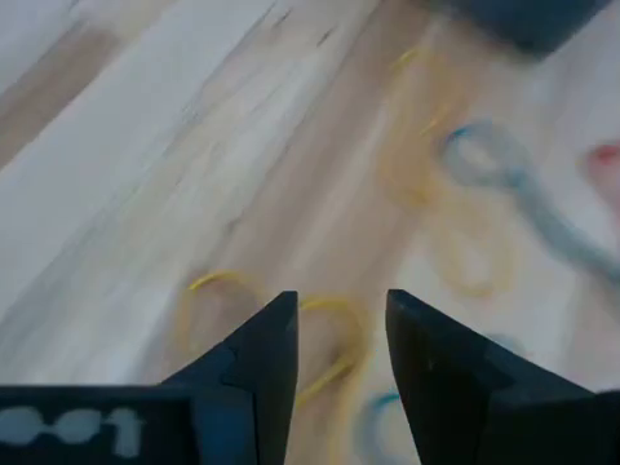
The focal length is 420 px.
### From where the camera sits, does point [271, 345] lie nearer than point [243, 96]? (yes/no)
Yes

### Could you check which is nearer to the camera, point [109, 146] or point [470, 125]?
That would be point [109, 146].

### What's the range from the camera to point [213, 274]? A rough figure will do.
Its depth is about 7 inches.

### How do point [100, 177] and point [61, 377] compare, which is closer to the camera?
The nearer one is point [61, 377].

